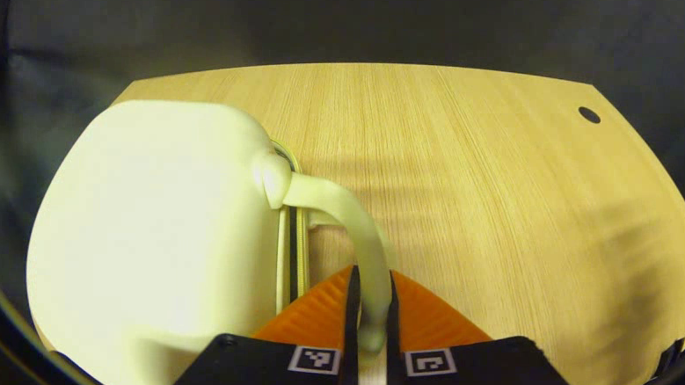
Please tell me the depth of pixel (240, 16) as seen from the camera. 36.4 cm
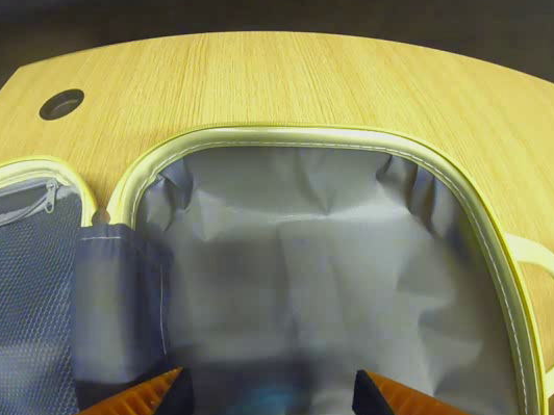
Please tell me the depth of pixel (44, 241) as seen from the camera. 18.2 cm
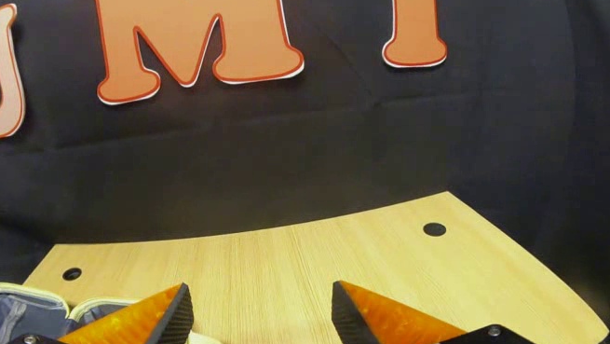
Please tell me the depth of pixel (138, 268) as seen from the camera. 57.1 cm
